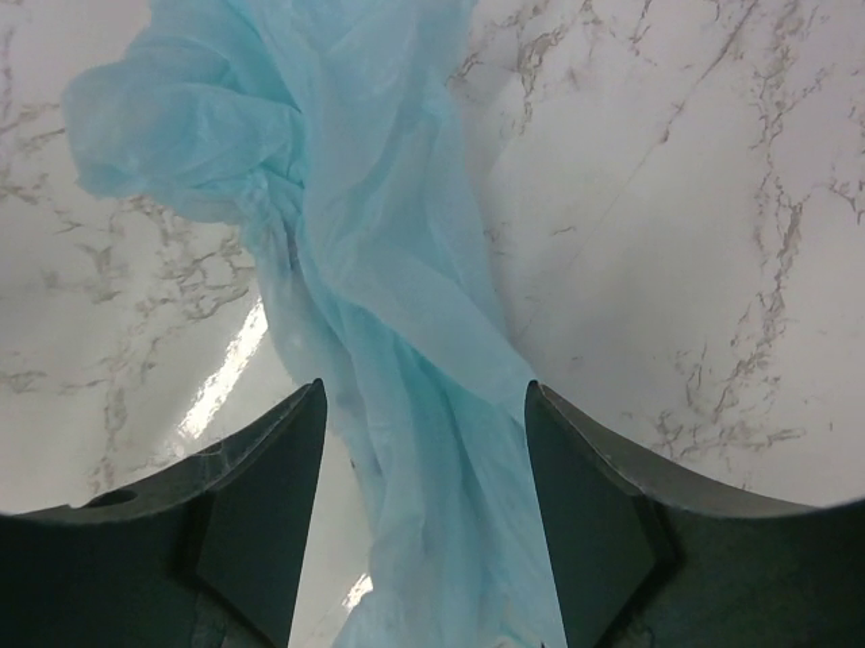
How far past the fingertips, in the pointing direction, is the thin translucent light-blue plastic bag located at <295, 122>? It's 11.1 cm.
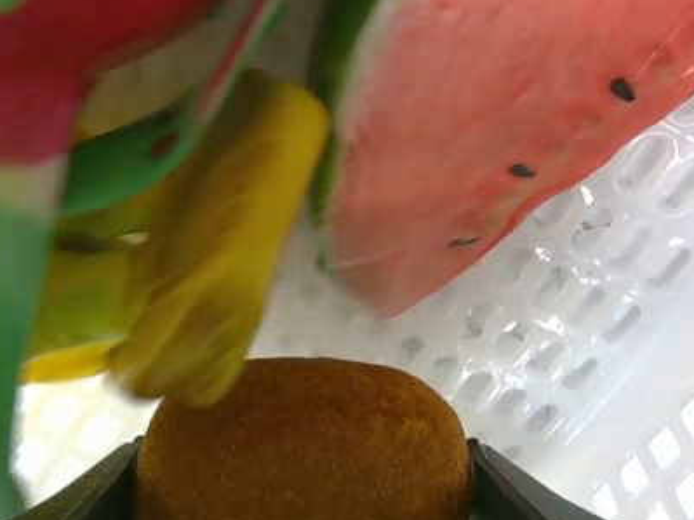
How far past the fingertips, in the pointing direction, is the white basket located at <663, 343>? It's 2.0 cm.
